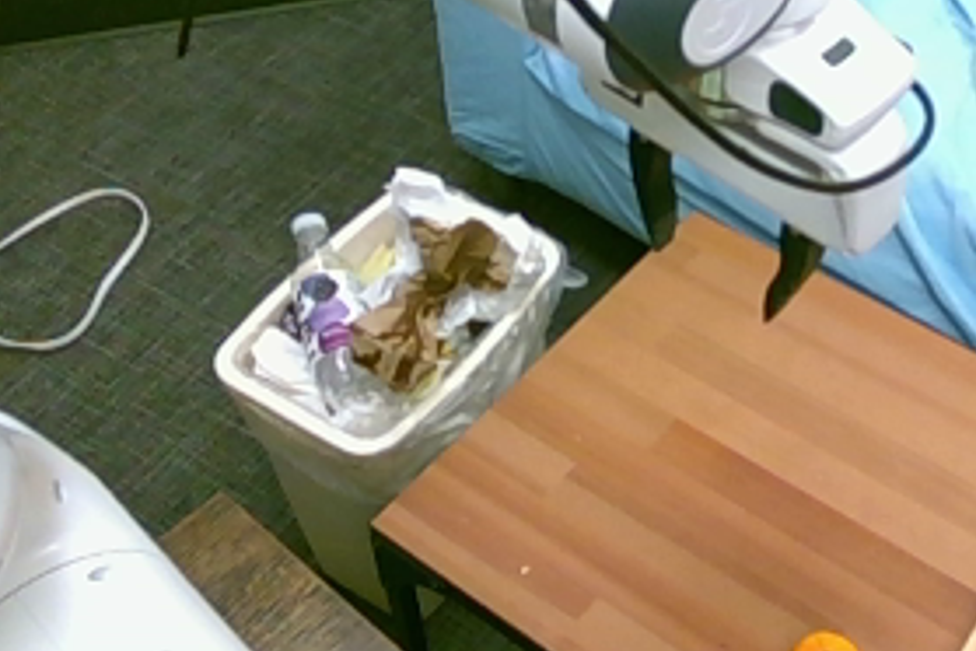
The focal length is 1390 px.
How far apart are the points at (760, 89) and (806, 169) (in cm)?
5.9
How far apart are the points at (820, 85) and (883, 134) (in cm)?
4.9
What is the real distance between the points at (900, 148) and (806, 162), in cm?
4.8
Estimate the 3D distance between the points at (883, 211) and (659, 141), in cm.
15.0
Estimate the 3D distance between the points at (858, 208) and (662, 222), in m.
0.174
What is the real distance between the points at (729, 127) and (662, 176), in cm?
8.8
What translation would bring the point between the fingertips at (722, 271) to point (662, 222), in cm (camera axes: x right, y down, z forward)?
-3.7, -3.0, -0.3
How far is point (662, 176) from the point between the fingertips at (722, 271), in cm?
7.4
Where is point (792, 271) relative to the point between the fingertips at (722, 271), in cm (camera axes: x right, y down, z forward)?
3.3, 0.1, -6.7
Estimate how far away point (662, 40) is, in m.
0.577
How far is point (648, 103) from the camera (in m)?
0.784
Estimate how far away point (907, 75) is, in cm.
68.8
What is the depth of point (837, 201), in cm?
71.5
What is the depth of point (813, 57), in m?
0.673
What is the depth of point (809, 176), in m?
0.721
